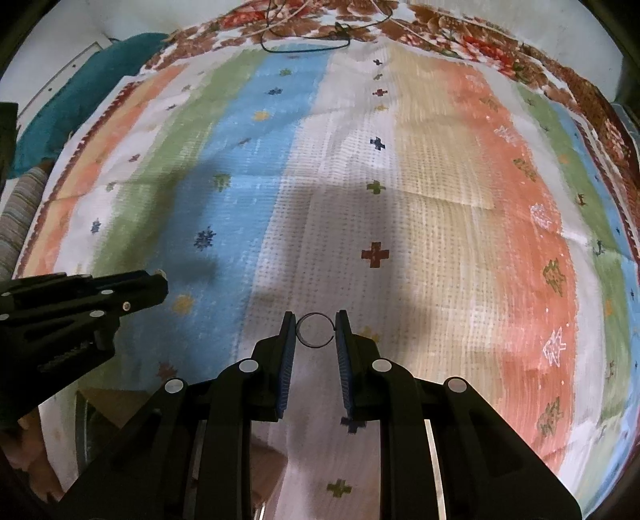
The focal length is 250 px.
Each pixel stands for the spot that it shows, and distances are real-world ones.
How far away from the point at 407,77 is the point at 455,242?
285 mm

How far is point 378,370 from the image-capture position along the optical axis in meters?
0.075

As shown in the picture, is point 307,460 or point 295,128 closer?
point 307,460

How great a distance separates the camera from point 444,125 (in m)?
0.231

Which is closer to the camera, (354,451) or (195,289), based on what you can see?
(354,451)

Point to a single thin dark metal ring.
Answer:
(314,331)

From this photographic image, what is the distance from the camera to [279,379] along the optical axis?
0.249 ft

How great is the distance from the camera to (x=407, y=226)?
0.180m

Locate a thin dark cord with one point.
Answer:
(305, 51)

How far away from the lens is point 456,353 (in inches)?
5.73

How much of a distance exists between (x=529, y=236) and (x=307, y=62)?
400mm

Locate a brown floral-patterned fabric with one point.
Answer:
[459, 36]

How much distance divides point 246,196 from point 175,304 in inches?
4.41

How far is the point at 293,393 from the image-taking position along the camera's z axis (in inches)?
5.68

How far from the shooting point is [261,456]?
0.417 feet

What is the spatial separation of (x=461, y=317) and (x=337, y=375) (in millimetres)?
97

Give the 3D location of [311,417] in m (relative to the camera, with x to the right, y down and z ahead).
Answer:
(-0.006, 0.102, 0.137)

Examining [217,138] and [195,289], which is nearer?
[195,289]

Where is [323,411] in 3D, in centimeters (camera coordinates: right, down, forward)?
(0.3, 9.7, 13.8)

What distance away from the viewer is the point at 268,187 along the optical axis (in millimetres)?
207
